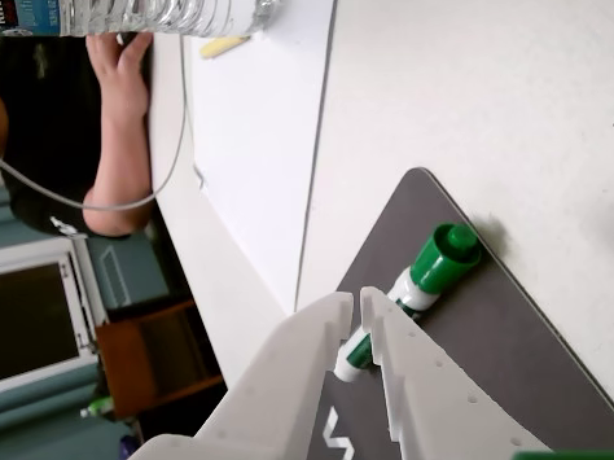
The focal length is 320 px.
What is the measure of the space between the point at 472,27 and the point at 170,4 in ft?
0.406

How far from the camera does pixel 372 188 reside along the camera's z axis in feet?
0.443

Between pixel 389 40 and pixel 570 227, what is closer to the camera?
pixel 570 227

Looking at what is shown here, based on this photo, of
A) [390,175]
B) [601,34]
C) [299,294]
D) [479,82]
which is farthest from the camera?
[299,294]

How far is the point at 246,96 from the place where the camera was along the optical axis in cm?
19.2

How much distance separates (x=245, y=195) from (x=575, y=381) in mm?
184

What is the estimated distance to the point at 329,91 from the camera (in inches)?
5.70

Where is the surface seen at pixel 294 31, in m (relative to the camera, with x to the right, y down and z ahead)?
(-0.006, -0.096, 0.152)

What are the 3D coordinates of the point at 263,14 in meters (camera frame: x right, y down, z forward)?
(-0.021, -0.106, 0.155)

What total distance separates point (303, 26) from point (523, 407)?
6.81 inches

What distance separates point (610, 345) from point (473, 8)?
96 mm

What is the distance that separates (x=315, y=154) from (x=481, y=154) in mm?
87

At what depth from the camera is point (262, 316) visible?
0.227m

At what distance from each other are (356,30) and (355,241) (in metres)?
0.089

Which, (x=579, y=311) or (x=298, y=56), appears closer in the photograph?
(x=579, y=311)

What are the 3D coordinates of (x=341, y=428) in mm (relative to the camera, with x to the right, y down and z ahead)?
(20, 111, 183)

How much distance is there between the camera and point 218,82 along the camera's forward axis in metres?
0.211

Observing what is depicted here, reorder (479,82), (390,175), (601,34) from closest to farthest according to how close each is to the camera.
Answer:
(601,34)
(479,82)
(390,175)

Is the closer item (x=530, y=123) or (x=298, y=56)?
(x=530, y=123)

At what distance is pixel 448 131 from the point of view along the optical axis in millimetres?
100

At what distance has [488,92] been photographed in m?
0.086

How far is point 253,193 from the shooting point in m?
0.207

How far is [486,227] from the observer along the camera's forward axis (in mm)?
97
